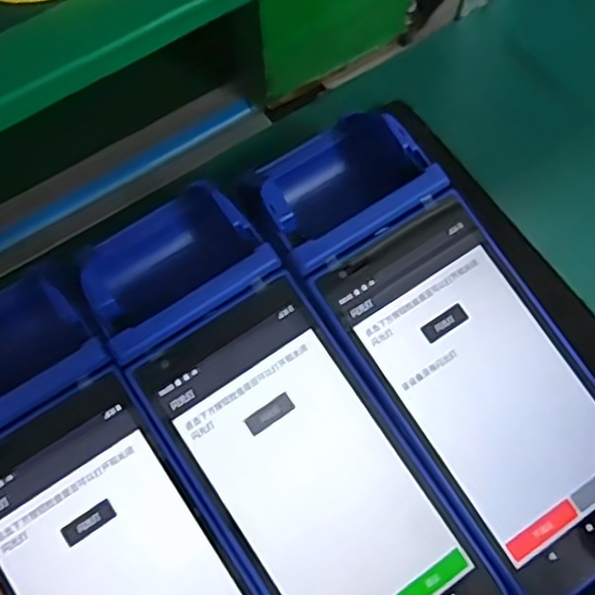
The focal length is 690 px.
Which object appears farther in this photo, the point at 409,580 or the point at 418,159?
the point at 418,159

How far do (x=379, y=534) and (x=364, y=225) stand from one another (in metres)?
0.128

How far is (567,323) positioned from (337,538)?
0.500 ft

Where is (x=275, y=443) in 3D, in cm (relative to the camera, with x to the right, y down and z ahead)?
(-0.9, 5.9, 27.9)

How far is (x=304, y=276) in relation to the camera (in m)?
0.289

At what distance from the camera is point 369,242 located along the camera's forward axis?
0.980ft

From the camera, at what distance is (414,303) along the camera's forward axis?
295 millimetres

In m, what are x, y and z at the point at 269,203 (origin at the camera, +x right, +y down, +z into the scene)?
(-0.012, -0.040, 0.293)

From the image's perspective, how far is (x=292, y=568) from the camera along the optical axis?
0.270m

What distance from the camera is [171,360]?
281 mm

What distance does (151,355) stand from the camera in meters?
0.280

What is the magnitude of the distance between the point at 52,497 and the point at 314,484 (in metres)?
0.102

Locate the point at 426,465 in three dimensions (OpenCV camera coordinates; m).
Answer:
(0.052, 0.067, 0.280)

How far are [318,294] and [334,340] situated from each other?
0.067 ft

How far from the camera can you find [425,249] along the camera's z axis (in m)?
0.299

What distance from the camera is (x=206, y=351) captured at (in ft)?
0.929

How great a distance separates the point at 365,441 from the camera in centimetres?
28.3

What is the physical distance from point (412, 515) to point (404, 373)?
5.6 centimetres

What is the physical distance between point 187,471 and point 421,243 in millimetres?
137

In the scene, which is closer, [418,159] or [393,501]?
[393,501]
